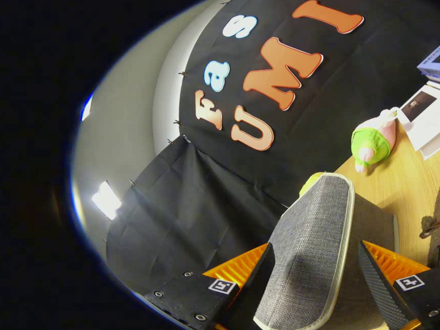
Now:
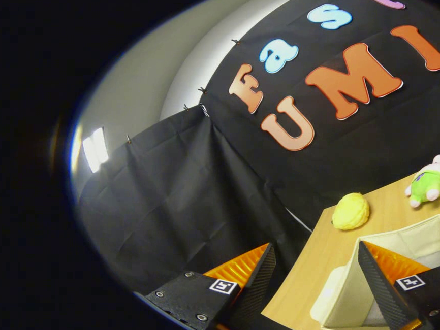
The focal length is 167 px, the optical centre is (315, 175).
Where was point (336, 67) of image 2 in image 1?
[261, 67]
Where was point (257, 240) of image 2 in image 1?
[260, 238]
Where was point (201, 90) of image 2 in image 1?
[176, 122]
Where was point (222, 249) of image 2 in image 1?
[231, 251]
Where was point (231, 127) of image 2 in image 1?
[211, 146]
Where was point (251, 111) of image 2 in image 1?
[218, 128]
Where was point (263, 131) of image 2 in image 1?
[236, 141]
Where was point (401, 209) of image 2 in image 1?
[357, 179]
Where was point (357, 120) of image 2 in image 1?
[300, 104]
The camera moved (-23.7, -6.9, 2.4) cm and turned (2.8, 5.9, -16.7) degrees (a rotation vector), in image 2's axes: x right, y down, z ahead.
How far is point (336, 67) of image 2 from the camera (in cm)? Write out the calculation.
Same point in image 1: (261, 67)
Lens distortion: too large to triangulate
Depth ≈ 59.5 cm
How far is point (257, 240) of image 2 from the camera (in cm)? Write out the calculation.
Same point in image 1: (260, 238)
Lens distortion: too large to triangulate
Depth ≈ 94.3 cm
